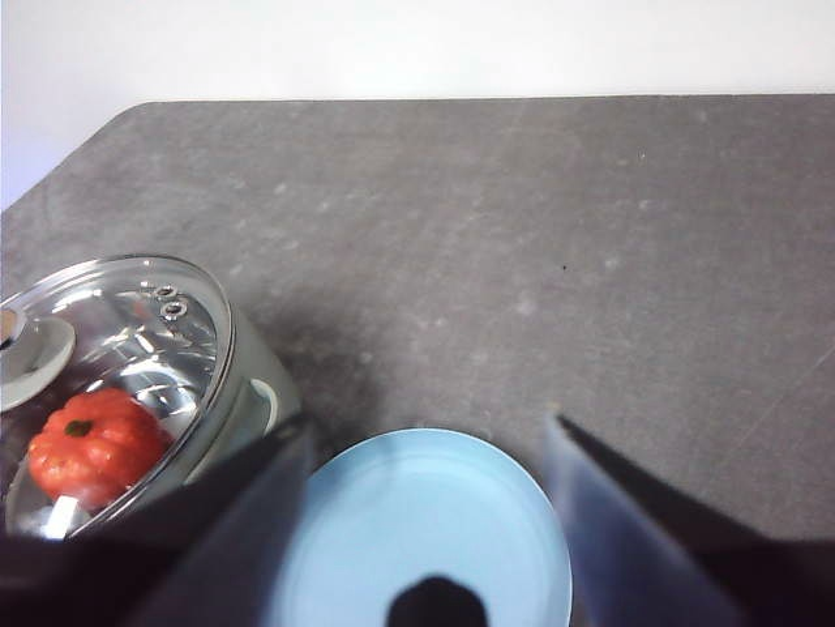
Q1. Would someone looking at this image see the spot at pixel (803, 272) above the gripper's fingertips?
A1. yes

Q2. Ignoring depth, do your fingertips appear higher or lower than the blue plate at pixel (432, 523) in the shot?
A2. higher

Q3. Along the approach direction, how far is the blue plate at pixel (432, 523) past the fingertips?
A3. about 8.1in

